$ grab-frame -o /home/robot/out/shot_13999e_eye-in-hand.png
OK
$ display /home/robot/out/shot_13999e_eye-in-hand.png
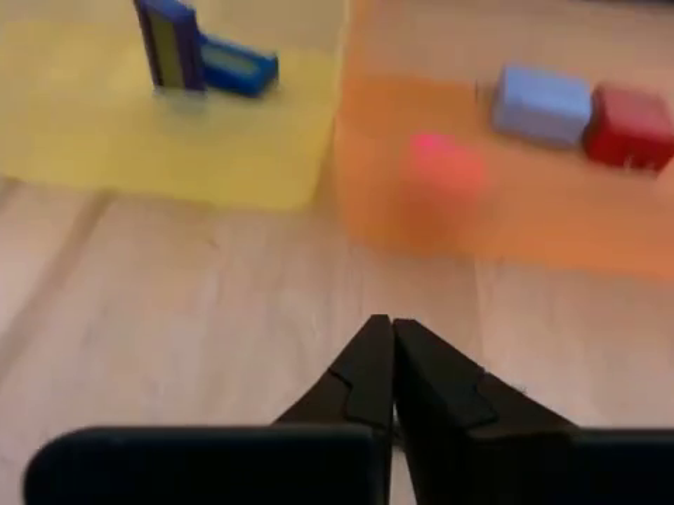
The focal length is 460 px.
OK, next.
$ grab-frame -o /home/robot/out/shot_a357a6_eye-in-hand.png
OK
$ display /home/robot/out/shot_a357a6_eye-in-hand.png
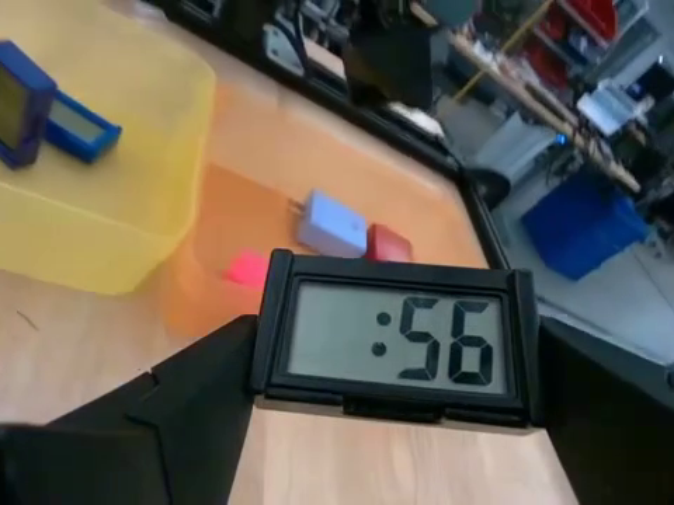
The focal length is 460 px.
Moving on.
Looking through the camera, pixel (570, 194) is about 3035 millimeters away.
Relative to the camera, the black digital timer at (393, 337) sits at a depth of 94 millimeters.
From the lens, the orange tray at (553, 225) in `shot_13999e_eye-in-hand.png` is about 219 millimeters away.
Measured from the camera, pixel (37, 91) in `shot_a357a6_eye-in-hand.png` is 236 millimeters away.
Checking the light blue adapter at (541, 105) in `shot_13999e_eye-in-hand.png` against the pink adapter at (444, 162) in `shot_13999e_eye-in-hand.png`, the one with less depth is the pink adapter.
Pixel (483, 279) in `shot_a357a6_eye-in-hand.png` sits 97 millimeters from the camera.
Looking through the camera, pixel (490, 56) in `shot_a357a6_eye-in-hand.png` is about 2140 millimeters away.
